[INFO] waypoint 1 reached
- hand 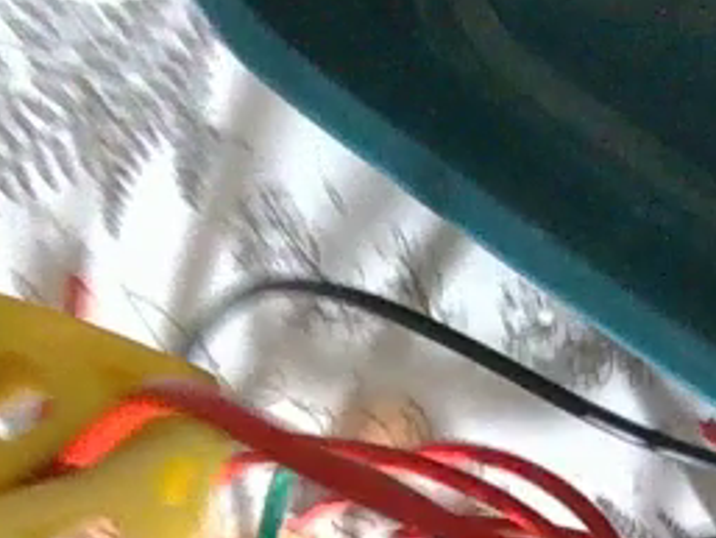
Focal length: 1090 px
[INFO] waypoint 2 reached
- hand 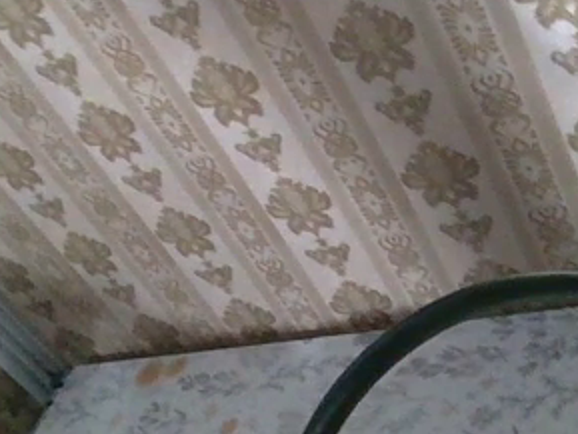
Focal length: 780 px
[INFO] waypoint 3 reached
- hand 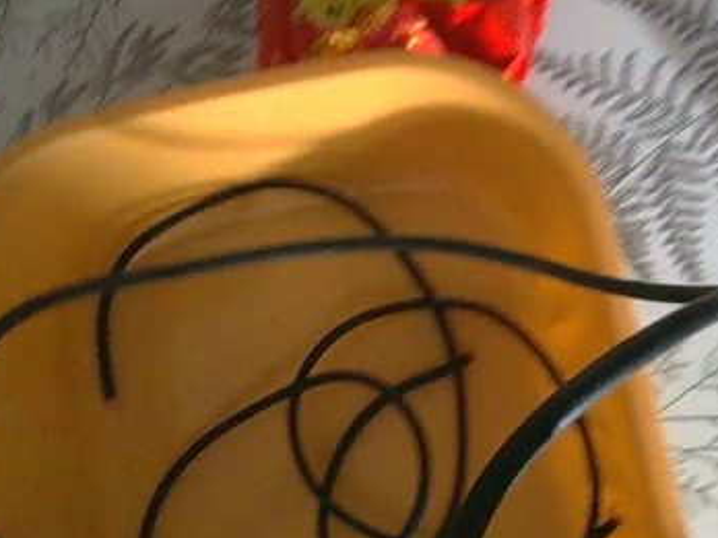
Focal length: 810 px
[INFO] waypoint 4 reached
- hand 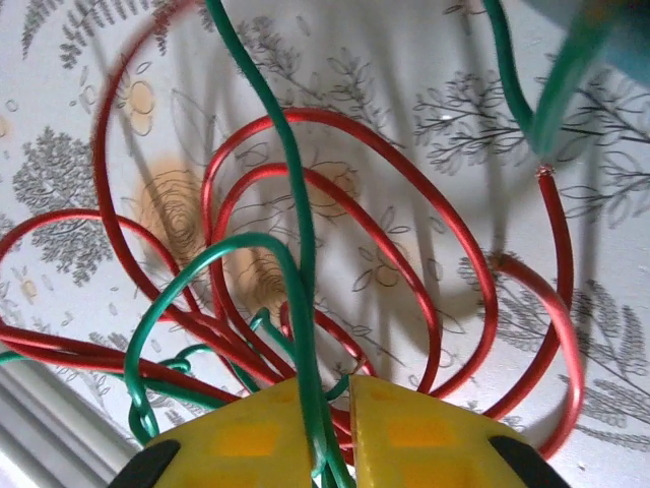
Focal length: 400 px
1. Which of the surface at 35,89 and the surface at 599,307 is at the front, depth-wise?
the surface at 599,307
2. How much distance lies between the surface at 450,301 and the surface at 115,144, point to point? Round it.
~12 centimeters
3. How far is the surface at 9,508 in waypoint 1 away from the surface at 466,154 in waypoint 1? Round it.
~7 centimeters
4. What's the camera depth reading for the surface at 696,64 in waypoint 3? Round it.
~24 centimeters
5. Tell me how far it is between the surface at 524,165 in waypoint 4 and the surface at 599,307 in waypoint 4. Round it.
~4 centimeters
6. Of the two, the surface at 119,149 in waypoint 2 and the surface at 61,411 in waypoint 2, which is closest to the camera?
the surface at 119,149 in waypoint 2
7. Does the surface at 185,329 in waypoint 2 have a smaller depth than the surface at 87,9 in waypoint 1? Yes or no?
no
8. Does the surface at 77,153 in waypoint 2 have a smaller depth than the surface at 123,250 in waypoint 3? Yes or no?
no
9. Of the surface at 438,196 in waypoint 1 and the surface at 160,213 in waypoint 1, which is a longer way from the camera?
the surface at 160,213 in waypoint 1
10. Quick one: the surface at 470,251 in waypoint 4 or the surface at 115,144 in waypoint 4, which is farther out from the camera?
the surface at 115,144 in waypoint 4
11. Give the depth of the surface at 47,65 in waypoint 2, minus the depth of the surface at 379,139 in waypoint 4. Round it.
60 centimeters
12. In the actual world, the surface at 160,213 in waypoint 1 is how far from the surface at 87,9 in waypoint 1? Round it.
~5 centimeters
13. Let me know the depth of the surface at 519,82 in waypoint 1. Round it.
~19 centimeters
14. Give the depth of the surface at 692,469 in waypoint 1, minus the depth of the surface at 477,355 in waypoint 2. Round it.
-53 centimeters
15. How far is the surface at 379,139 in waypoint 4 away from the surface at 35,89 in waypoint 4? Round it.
~14 centimeters
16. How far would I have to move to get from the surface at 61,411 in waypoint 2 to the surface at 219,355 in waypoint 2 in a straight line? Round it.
~23 centimeters
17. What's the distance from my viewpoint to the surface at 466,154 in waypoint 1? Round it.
~14 centimeters
